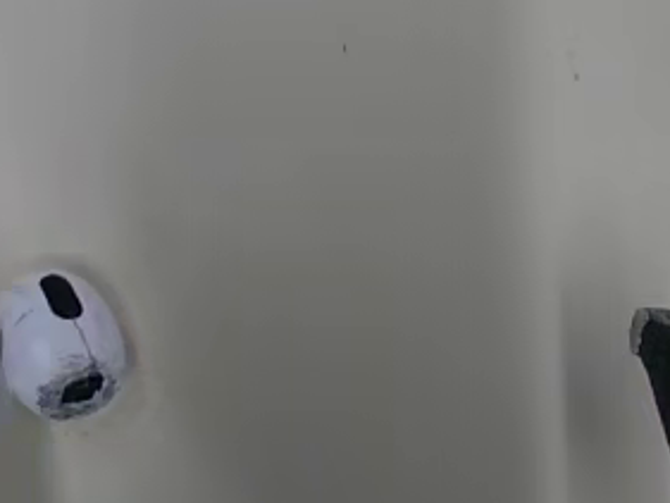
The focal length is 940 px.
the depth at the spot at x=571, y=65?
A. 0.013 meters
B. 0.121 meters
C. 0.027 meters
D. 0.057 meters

B. 0.121 meters

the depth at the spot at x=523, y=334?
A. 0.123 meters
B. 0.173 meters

A. 0.123 meters

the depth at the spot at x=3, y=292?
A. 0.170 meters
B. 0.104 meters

B. 0.104 meters

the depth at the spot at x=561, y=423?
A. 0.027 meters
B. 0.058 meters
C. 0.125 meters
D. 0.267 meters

C. 0.125 meters

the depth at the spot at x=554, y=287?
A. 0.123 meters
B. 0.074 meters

A. 0.123 meters

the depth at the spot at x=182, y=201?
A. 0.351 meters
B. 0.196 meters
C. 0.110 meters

C. 0.110 meters

